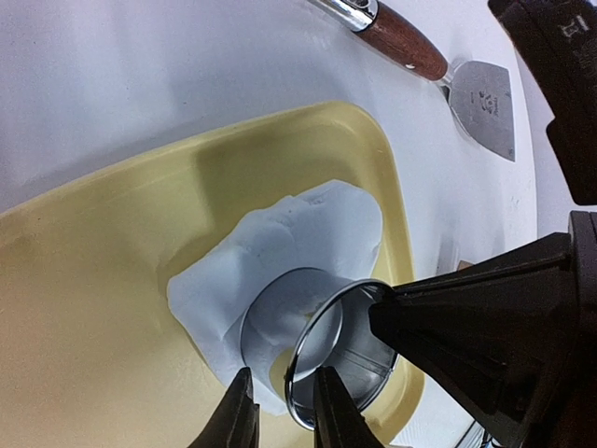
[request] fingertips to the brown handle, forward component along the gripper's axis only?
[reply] 112 mm
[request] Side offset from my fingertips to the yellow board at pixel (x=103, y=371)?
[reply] 68 mm to the left
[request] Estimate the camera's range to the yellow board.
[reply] 92 mm
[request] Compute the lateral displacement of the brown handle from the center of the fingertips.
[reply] 53 mm to the right
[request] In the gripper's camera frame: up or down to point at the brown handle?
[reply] up
